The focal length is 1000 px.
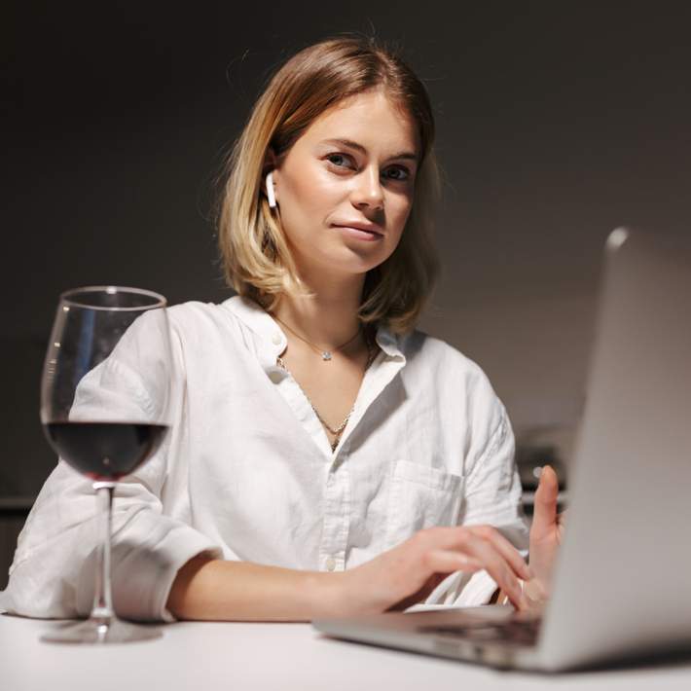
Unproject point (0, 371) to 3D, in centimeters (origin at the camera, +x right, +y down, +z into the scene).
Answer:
(-143, 11, 412)

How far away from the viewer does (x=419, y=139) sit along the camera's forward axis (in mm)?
1675

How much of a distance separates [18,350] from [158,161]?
0.99 metres

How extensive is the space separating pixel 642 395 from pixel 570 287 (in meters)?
3.20

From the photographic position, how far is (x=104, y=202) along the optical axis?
4266 mm

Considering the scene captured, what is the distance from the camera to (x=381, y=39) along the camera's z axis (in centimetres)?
397

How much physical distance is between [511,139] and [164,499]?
2799mm

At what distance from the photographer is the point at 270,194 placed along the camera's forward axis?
5.44 ft

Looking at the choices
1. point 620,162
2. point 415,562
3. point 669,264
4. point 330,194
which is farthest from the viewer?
point 620,162

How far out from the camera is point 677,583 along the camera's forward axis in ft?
2.06

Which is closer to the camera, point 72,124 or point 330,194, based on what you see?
point 330,194

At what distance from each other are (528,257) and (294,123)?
229 cm

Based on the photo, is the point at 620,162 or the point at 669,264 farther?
the point at 620,162

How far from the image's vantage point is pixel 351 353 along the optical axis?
169 cm

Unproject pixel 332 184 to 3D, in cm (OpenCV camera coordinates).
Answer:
(-2, -24, 150)

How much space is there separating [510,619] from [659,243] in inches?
13.8

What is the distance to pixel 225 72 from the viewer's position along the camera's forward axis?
13.7 ft

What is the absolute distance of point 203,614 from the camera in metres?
0.98

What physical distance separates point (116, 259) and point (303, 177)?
9.23 ft

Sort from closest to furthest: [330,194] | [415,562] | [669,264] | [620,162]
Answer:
[669,264]
[415,562]
[330,194]
[620,162]

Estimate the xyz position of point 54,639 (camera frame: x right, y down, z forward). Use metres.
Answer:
(-0.23, 0.23, 0.77)

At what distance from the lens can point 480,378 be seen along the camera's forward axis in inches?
67.5

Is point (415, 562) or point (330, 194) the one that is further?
point (330, 194)
